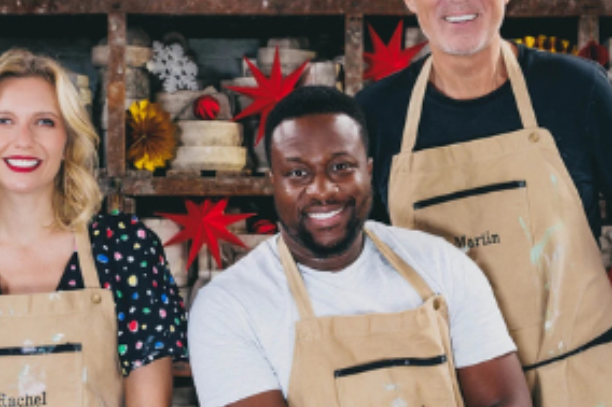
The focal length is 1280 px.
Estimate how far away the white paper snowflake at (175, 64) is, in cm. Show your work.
Opposite edges: (146, 68), (198, 68)
True span ~ 17.1 cm
Apparent span = 198 - 146 = 52 px
Distance from the camera = focal length * true span / apparent span = 1280 * 17.1 / 52 = 420.9 cm
